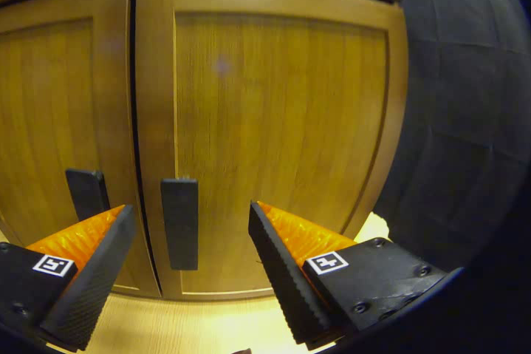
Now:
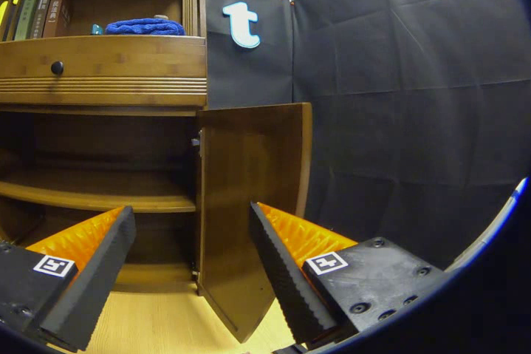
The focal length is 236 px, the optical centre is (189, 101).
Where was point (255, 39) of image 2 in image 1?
out of view
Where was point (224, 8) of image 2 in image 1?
out of view
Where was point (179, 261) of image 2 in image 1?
hidden
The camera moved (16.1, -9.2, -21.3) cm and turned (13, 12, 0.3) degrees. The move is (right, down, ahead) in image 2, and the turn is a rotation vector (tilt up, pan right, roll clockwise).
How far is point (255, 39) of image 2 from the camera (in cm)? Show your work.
Match in image 1: out of view, so can't triangulate
Depth ≈ 117.0 cm
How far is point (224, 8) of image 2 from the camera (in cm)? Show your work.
Match in image 1: out of view, so can't triangulate
Depth ≈ 115.7 cm
